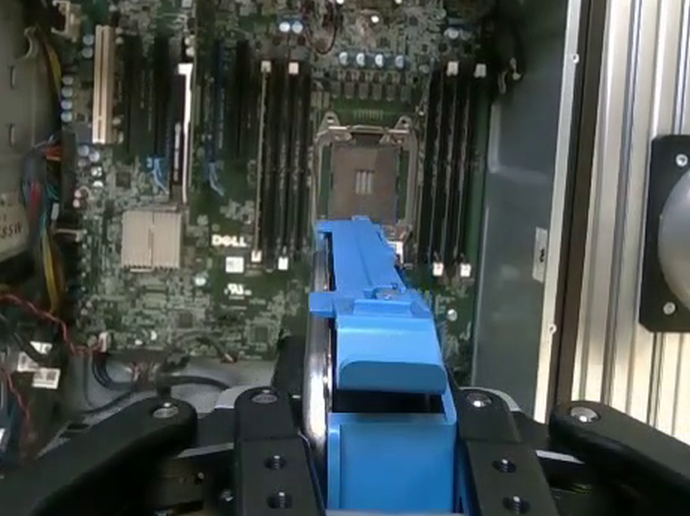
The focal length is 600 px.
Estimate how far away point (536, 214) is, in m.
0.35
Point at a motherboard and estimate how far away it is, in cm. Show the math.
Pixel: (238, 114)
Edge pixels: (65, 166), (482, 166)
Span in pixels = 482 − 65 = 417 px
Physical span ≈ 31.7 cm
Distance = focal length × physical span ÷ span in pixels = 600 × 31.7 ÷ 417 = 45.6 cm
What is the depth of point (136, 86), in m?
0.45
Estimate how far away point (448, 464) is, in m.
0.10
